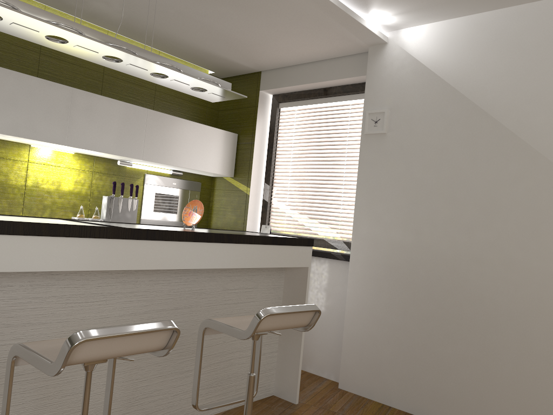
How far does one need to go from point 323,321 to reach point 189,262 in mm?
1802

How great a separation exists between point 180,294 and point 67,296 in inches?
26.0

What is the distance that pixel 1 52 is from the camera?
11.2 feet

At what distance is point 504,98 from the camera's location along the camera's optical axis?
3076 mm

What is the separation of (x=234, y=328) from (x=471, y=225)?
183cm

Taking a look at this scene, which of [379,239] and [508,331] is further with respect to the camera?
[379,239]

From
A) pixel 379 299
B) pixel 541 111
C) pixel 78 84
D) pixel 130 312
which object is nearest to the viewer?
pixel 130 312

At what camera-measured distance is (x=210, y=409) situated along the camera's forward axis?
2.33 metres

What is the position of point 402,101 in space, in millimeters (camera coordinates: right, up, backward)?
(928, 784, -3539)

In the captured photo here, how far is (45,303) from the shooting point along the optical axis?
2.15 metres

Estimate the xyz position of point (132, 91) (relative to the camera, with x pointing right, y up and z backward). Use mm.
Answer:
(-1272, 1029, -4234)

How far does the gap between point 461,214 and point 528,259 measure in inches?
19.3

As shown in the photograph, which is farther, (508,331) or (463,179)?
(463,179)

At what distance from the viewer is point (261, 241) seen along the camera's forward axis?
2.91 m

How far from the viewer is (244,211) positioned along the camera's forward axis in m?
4.65

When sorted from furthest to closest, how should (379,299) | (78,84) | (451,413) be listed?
(78,84) → (379,299) → (451,413)

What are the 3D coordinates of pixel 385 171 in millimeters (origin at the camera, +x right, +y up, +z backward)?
(814, 273, -3581)

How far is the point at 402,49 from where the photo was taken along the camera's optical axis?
3575 millimetres

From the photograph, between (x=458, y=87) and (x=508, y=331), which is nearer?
(x=508, y=331)

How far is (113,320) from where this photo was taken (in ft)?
7.92

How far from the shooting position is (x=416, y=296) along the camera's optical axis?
334 cm

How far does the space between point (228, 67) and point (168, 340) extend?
3463 millimetres

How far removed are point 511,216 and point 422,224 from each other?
58 cm
